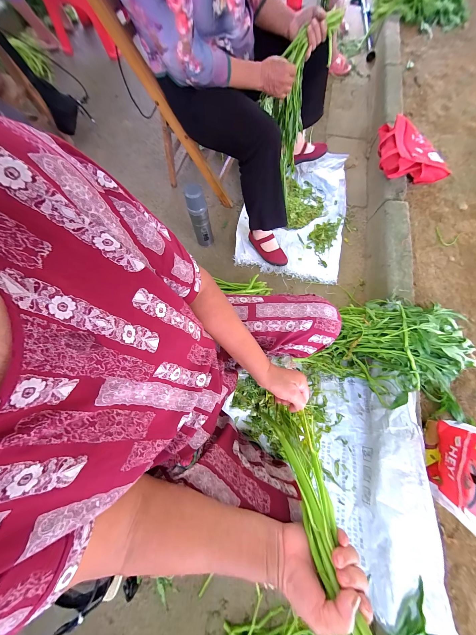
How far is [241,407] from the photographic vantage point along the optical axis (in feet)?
2.543

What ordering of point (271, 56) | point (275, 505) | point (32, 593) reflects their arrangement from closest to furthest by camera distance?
point (32, 593) < point (275, 505) < point (271, 56)

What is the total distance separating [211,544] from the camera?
0.917 feet

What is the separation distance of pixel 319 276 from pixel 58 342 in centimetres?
96.0

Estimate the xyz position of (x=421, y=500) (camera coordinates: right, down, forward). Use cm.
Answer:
(50.5, 50.3, 59.0)

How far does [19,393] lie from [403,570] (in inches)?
36.40

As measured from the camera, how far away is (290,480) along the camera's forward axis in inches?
15.45

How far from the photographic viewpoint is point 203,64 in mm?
541

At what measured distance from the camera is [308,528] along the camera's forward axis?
29.8 centimetres

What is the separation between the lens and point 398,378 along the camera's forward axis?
0.693 metres

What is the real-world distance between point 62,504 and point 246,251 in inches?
35.99

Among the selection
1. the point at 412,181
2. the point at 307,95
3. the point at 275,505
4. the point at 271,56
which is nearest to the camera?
the point at 275,505

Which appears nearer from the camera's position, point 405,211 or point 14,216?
point 14,216

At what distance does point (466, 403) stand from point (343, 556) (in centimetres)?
80.0

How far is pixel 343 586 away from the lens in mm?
250

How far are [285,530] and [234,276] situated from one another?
0.829m

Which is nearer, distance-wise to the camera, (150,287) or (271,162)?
(150,287)

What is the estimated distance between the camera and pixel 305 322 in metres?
0.422

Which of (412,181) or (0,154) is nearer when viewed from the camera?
(0,154)

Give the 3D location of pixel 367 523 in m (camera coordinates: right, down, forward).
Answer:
(0.394, 0.626, 0.654)

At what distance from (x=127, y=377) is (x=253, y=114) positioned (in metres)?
0.763

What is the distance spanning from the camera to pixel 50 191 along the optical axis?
0.147 m

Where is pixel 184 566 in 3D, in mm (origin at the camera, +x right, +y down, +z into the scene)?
(-68, 312, 271)
